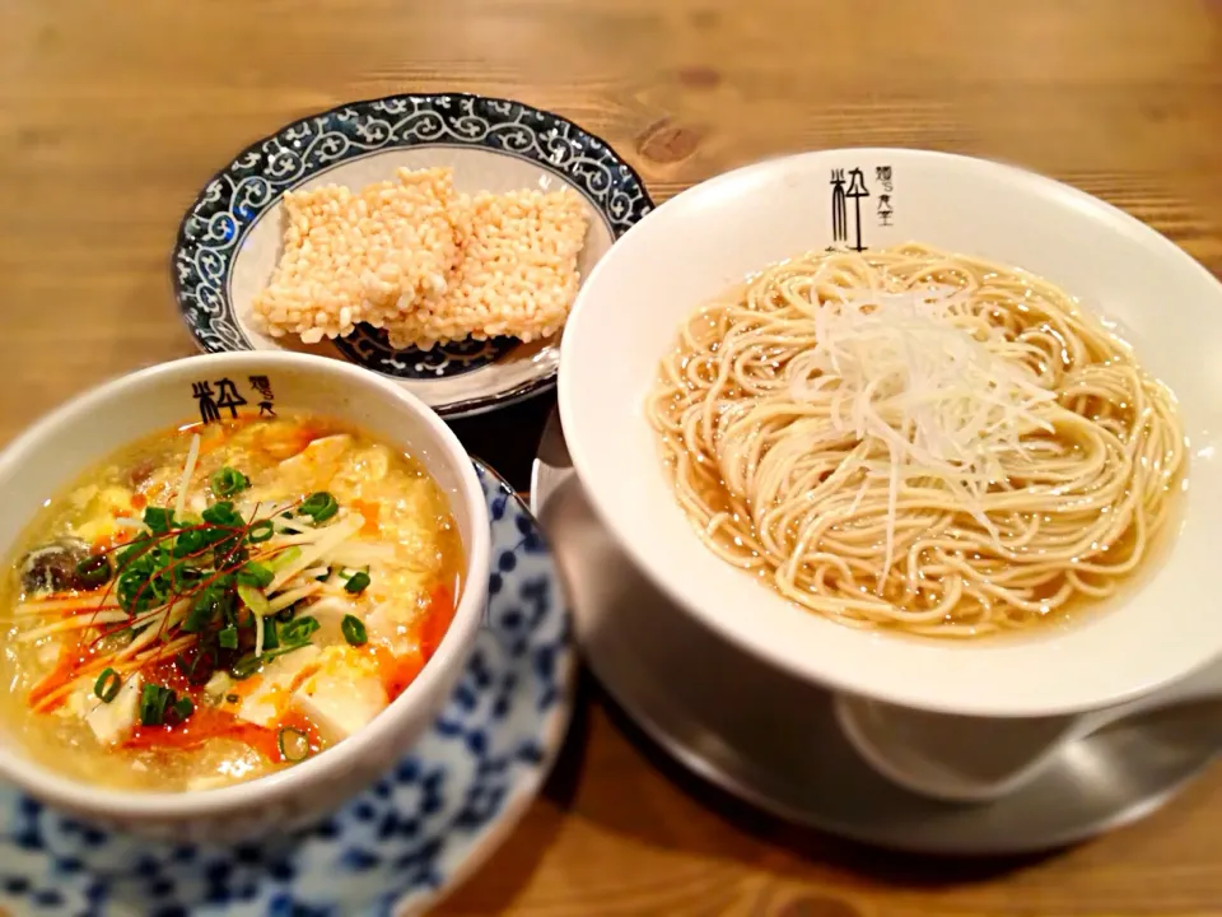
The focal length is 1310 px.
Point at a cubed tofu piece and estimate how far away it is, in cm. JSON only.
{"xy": [341, 693], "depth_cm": 28.0}
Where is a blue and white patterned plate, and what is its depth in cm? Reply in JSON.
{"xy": [374, 154], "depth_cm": 45.1}
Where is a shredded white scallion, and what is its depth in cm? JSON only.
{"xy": [924, 390], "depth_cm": 35.2}
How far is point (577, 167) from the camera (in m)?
0.44
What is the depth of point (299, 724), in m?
0.28
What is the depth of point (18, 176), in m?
0.48
